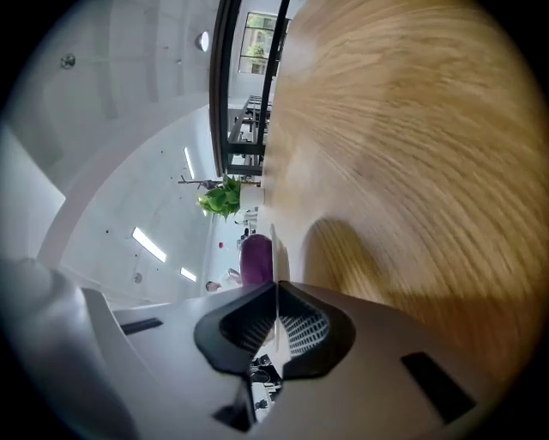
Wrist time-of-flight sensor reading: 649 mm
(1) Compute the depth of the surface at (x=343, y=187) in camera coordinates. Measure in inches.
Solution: approx. 3.7 inches
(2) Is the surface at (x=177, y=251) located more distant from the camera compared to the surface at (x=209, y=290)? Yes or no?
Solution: yes
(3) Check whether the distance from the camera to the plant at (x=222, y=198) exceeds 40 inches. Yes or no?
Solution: no
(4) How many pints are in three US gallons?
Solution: There are 24 US pints in three US gallons.
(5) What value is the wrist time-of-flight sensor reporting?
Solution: The wrist time-of-flight sensor is reporting 649 mm.
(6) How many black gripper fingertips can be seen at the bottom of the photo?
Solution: Two
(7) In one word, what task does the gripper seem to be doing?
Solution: Grasping
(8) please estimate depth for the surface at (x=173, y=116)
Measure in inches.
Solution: approx. 59.6 inches
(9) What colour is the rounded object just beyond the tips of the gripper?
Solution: Dark purple
